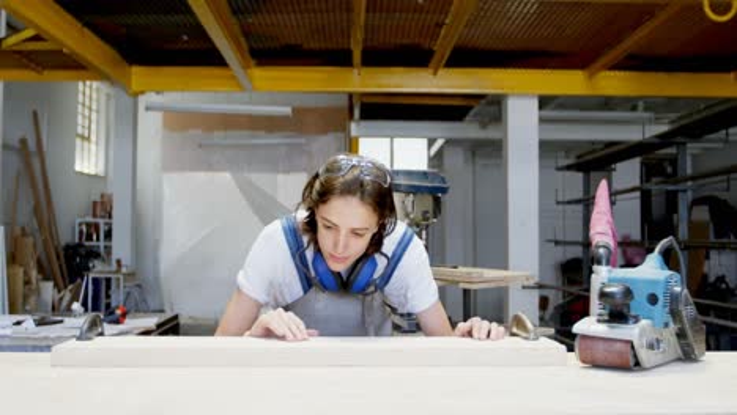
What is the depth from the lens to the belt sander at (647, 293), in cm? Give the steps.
Edges: (605, 179), (605, 367)
Real span parallel to the image plane: about 33.8 cm
Span in the image = 367 - 179 = 188 px
Focal length: about 550 px
Distance from the camera = focal length * real span / span in the image = 550 * 33.8 / 188 = 98.9 cm
